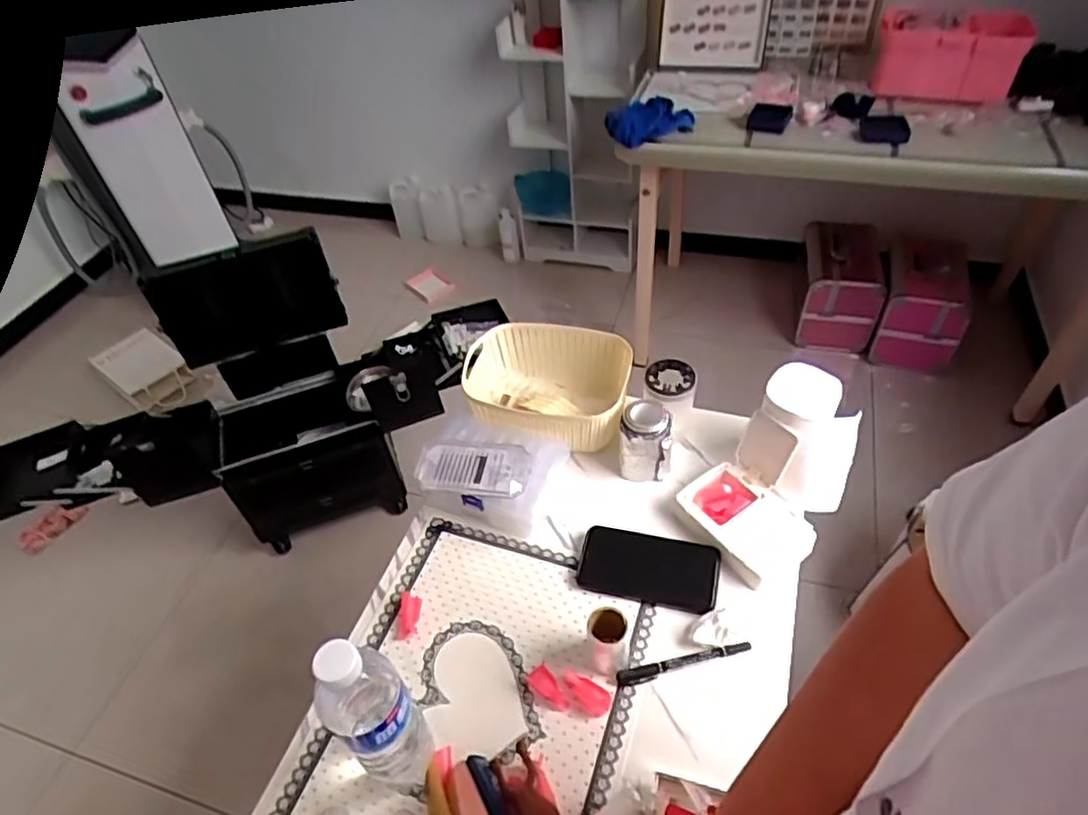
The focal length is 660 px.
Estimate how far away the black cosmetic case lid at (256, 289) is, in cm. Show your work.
Opposite edges: (159, 323), (330, 273)
Real size: about 40.2 cm
Size in pixels = sqrt((330 - 159)^2 + (323 - 273)^2) = 178 px
Depth = focal length * real size / size in pixels = 660 * 40.2 / 178 = 149.1 cm
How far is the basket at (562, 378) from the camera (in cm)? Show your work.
Opposite edges: (461, 379), (630, 379)
Real size: about 23.2 cm
Size in pixels = 630 - 461 = 169 px
Depth = focal length * real size / size in pixels = 660 * 23.2 / 169 = 90.6 cm
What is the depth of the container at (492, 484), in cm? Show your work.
Opposite edges: (423, 448), (544, 490)
Real size: about 15.7 cm
Size in pixels = sqrt((544 - 423)^2 + (490 - 448)^2) = 128 px
Depth = focal length * real size / size in pixels = 660 * 15.7 / 128 = 81.0 cm
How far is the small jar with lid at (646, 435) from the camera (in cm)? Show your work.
Opposite edges: (645, 398), (644, 482)
Real size: about 10.4 cm
Size in pixels = sqrt((645 - 644)^2 + (482 - 398)^2) = 84 px
Depth = focal length * real size / size in pixels = 660 * 10.4 / 84 = 81.7 cm
